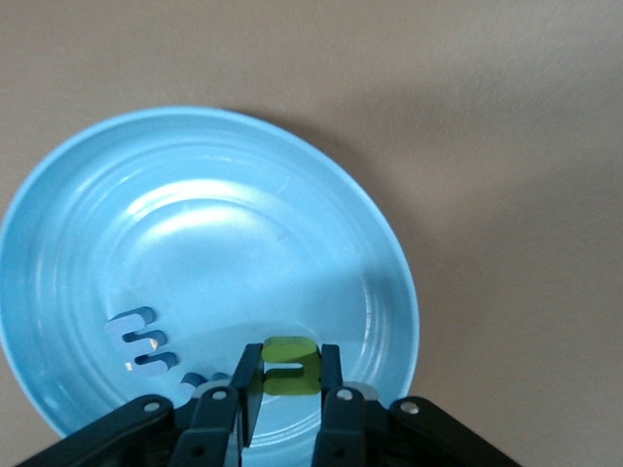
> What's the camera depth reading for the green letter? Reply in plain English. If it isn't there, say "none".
About 142 millimeters.
